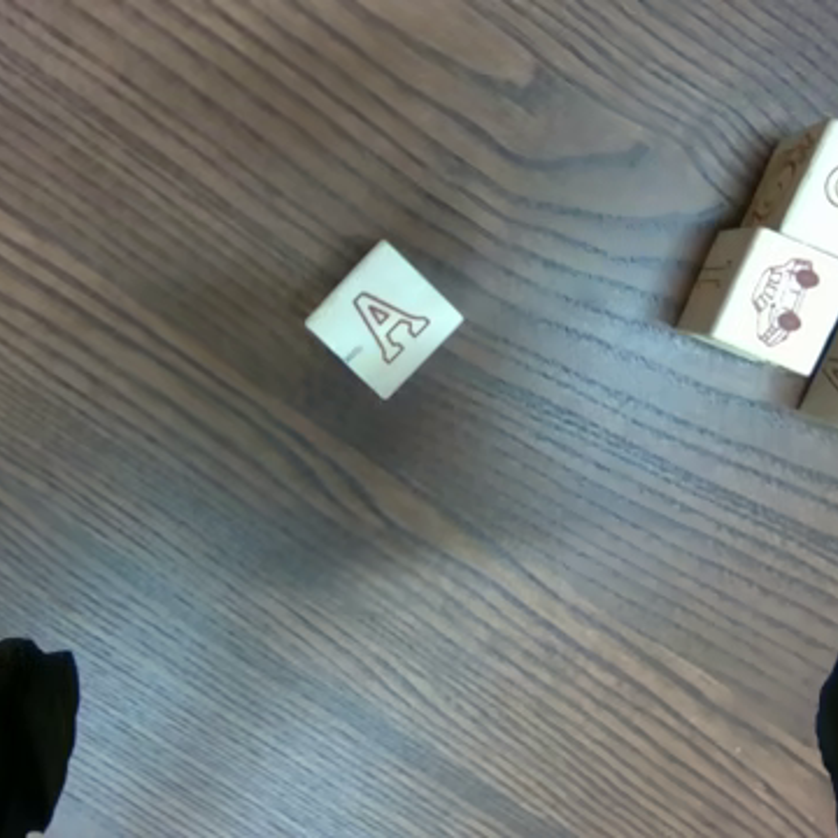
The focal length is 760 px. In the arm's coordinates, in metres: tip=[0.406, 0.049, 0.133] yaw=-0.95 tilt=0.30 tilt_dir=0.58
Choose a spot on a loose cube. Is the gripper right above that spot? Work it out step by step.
Loose cube: at (385, 320)
Going straight down, the gripper lands at: (411, 462)
Offset right in the picture ~ -0.007 m
Offset up in the picture ~ 0.044 m
Picture right, in the arm's axes = (cos(yaw), sin(yaw)) = (cos(-0.95), sin(-0.95)) = (0.582, -0.813)
Picture up, in the arm's axes = (-sin(yaw), cos(yaw)) = (0.813, 0.582)
Move = offset right * picture right + offset up * picture up = -0.007 * (0.582, -0.813) + 0.044 * (0.813, 0.582) = (0.032, 0.031) m
Goal = tip + move = (0.406, 0.049) + (0.032, 0.031) = (0.438, 0.080) m
Length of the move = sqrt(0.032**2 + 0.031**2) = 0.045 m
Lined up (within 0.02 m)? 0.045 >= 0.02, so no
